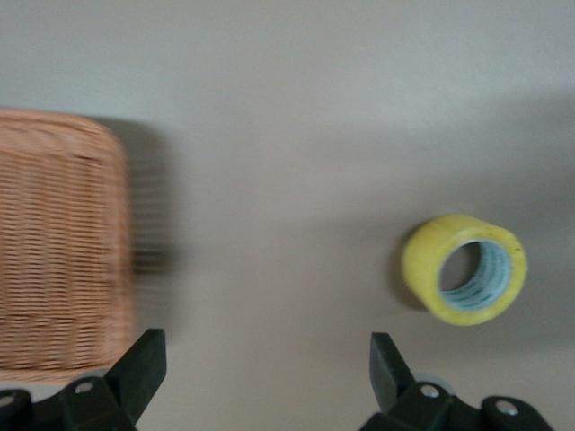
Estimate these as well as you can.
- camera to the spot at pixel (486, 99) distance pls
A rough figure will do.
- 35 cm
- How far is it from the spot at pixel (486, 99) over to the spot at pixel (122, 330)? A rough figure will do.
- 42 cm
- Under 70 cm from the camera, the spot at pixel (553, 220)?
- yes
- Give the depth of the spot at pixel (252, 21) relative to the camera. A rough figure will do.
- 32 cm
